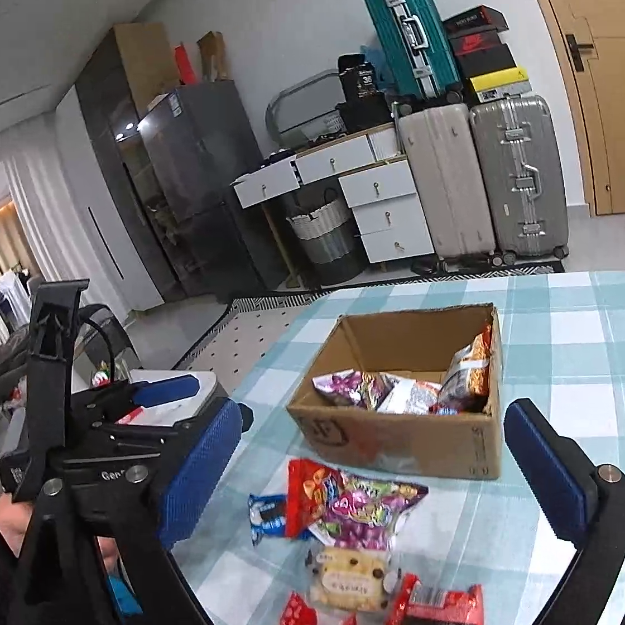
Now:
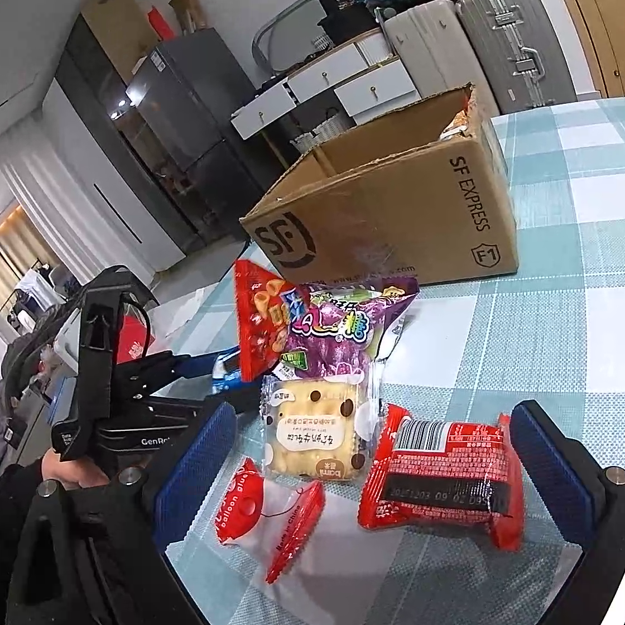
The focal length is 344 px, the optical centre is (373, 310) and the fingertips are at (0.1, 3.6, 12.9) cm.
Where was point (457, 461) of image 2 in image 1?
[450, 613]
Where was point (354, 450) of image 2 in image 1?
[382, 598]
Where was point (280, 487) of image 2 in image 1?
[329, 617]
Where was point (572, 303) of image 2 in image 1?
[530, 510]
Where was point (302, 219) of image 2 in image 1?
[343, 426]
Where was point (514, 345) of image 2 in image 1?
[488, 534]
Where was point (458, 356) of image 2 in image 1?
[450, 538]
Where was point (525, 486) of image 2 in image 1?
out of view
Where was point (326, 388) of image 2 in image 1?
[361, 557]
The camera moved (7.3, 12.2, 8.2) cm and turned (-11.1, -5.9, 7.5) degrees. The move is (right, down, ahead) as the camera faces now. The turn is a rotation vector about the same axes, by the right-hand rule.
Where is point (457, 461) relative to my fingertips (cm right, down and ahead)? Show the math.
Same point in image 1: (450, 613)
Lens distortion: too large to triangulate
Depth by eye ≈ 13.8 cm
Right of the camera ≈ 3.7 cm
Down from the camera ≈ 6.6 cm
Offset = (right, down, depth) - fingertips = (3.7, 6.6, 13.8) - (0.1, 3.6, 12.9) = (3.6, 3.0, 0.9) cm
Is that point where the fingertips would close? no
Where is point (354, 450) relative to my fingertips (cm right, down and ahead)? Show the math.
Same point in image 1: (382, 598)
Lens distortion: too large to triangulate
Depth by eye ≈ 18.0 cm
Right of the camera ≈ -1.1 cm
Down from the camera ≈ 7.8 cm
Offset = (right, down, depth) - fingertips = (-1.1, 7.8, 18.0) - (0.1, 3.6, 12.9) = (-1.2, 4.2, 5.1) cm
Is that point where the fingertips would close? no
